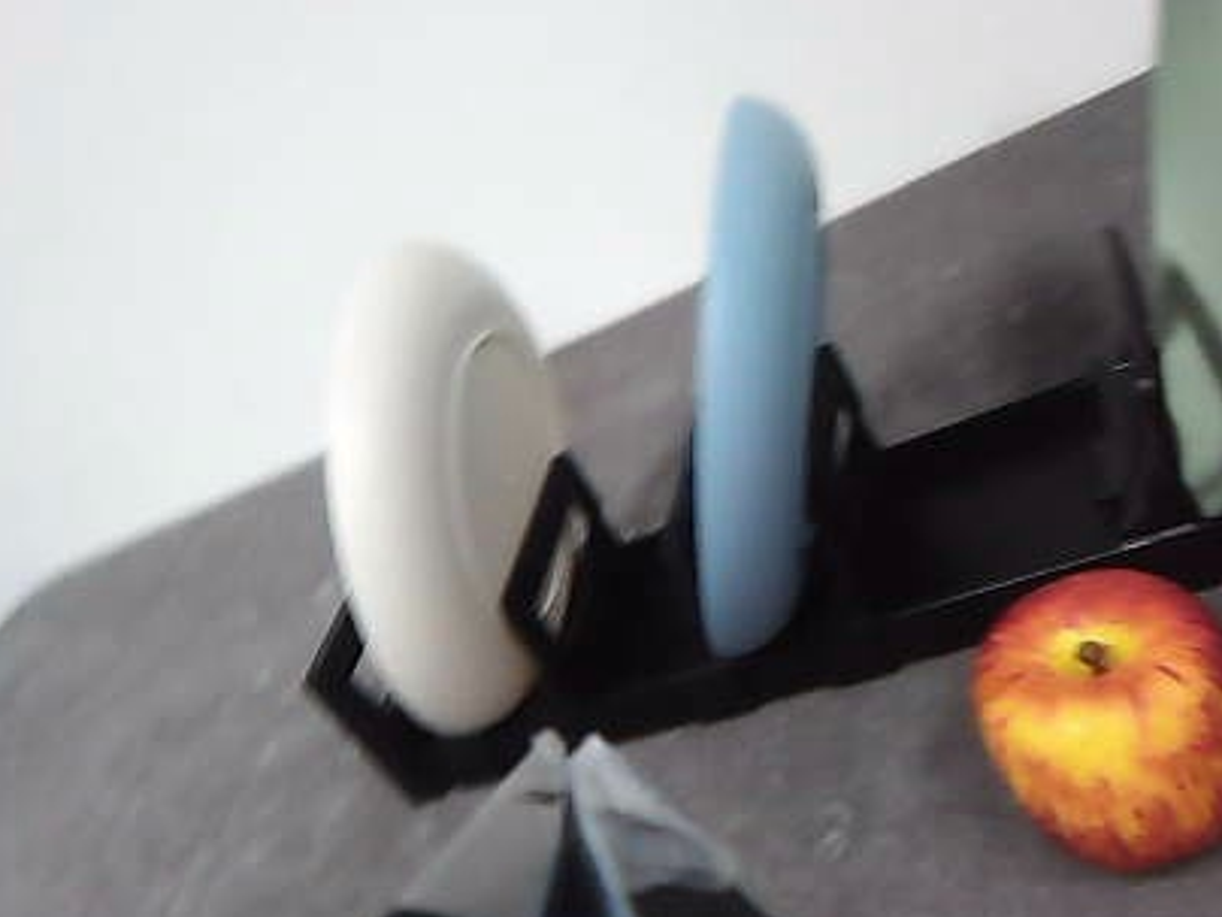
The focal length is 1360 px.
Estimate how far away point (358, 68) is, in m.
0.812
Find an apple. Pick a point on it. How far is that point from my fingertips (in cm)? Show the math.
Where the fingertips would meet: pixel (570, 782), depth ≈ 13.4 cm
Apple: pixel (1114, 703), depth ≈ 33.4 cm
Forward = object depth − fingertip depth = 33.4 − 13.4 = 20.0 cm
Right of the fingertips ≈ 13.3 cm
Down from the fingertips ≈ 1.9 cm
Total distance = √(forward² + right² + down²) = √(20.0² + 13.3² + 1.9²) = 24.1 cm
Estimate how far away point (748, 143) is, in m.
0.417
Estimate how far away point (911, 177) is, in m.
0.785
